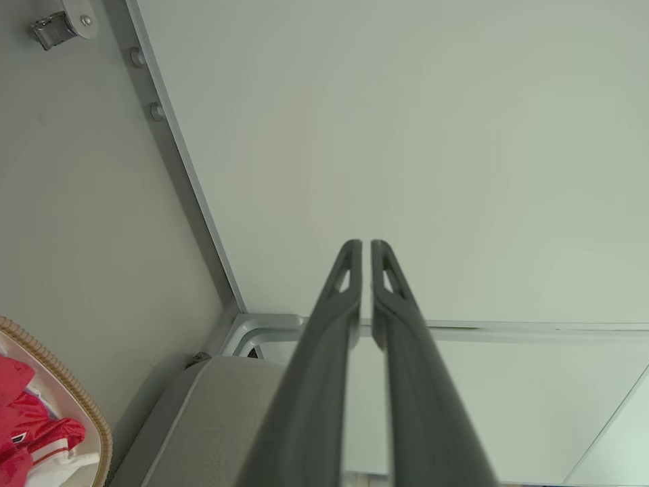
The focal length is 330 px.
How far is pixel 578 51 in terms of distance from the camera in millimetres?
417

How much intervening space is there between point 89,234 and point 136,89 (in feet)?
0.926

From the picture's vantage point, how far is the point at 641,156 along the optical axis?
1.558 feet

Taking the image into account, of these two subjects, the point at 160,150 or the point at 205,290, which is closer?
the point at 160,150

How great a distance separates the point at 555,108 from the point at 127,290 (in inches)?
30.40

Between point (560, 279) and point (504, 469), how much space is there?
3.021ft

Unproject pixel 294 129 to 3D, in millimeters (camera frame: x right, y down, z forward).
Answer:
(-51, -203, 592)

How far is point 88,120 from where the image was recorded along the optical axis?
0.534m

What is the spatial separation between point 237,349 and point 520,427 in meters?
0.896

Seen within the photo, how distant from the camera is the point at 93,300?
55.4 cm

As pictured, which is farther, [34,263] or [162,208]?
[162,208]

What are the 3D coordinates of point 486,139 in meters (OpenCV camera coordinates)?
(0.269, -0.173, 0.524)

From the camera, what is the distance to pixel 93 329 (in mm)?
554

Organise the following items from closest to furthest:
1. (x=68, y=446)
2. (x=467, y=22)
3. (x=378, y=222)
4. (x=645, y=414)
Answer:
(x=68, y=446), (x=467, y=22), (x=378, y=222), (x=645, y=414)

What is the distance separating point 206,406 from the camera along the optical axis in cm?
60.0

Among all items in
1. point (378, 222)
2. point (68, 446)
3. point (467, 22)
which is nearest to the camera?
point (68, 446)

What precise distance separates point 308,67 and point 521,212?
45.6 cm

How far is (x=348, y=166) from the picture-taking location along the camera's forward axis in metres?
0.616

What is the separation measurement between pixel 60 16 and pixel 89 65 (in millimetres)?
108

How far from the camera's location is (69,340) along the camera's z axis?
20.24 inches

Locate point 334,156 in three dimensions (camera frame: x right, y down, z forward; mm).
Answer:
(21, -159, 610)

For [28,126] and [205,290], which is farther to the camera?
[205,290]

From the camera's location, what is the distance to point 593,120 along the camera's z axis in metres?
0.463
